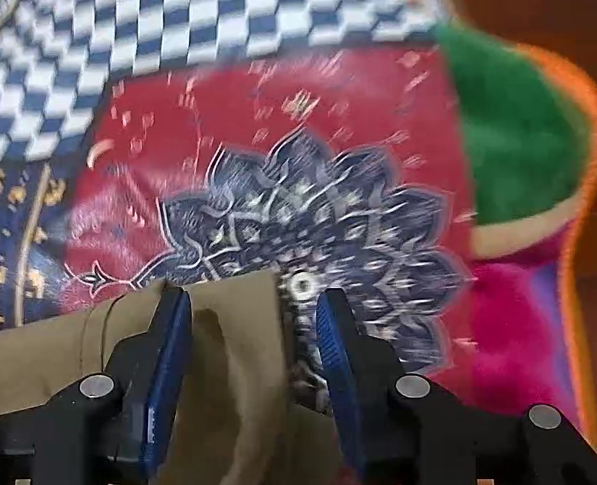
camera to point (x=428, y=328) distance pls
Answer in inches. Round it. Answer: I'd say 6 inches.
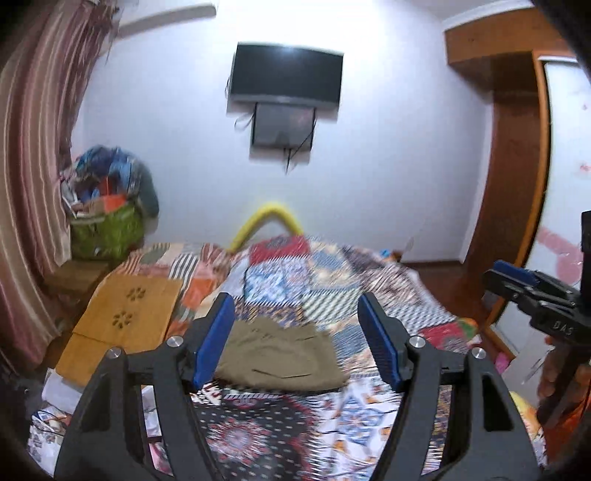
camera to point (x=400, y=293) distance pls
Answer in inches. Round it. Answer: I'd say 27 inches.
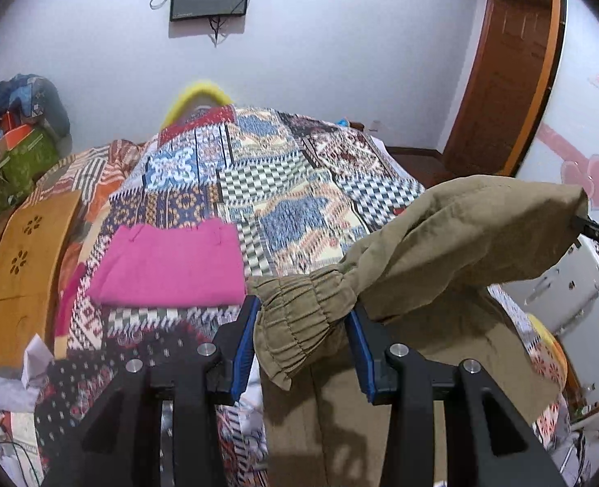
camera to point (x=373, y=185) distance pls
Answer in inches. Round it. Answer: I'd say 19 inches.
